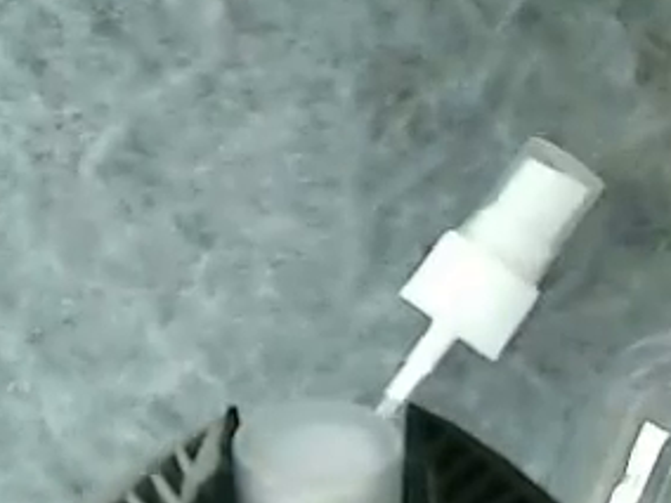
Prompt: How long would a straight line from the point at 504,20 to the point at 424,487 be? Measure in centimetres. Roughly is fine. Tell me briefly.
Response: Between the point at 504,20 and the point at 424,487, the distance is 13 centimetres.

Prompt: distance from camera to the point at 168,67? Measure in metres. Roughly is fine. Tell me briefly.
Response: In camera coordinates, the point at 168,67 has a depth of 0.23 metres.

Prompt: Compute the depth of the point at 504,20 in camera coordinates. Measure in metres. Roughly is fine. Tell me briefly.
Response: The estimated depth of the point at 504,20 from the camera is 0.23 metres.

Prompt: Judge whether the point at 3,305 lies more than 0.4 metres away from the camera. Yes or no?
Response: No

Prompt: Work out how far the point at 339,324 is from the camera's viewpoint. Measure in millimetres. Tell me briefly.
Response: The range from the camera to the point at 339,324 is 228 millimetres.

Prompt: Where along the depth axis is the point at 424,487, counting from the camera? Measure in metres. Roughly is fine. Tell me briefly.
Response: From the viewpoint of this photo, the point at 424,487 is 0.12 metres away.

